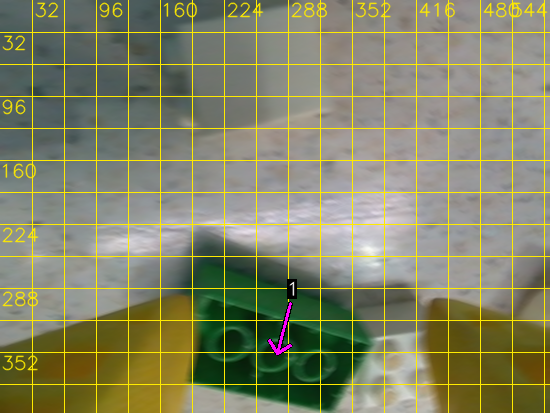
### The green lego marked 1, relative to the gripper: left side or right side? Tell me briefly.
It's left for the green lego marked 1.

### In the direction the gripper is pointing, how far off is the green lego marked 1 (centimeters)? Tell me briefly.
3.4 cm in the pointing direction.

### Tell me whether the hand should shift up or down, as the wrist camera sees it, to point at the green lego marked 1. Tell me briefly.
In the picture, down.

